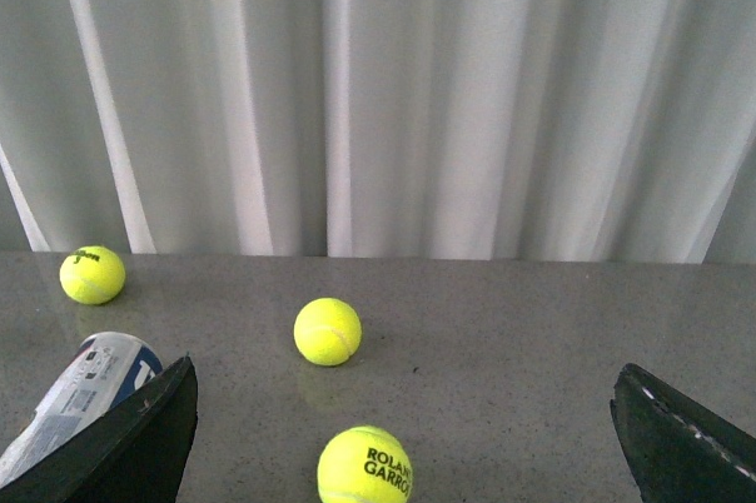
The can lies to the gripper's left.
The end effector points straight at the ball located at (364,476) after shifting 0.3 cm to the left and 22.1 cm down.
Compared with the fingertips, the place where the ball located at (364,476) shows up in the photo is lower.
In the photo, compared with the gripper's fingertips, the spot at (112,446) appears lower.
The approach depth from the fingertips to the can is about 23.5 cm.
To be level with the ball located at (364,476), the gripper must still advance 14.1 cm.
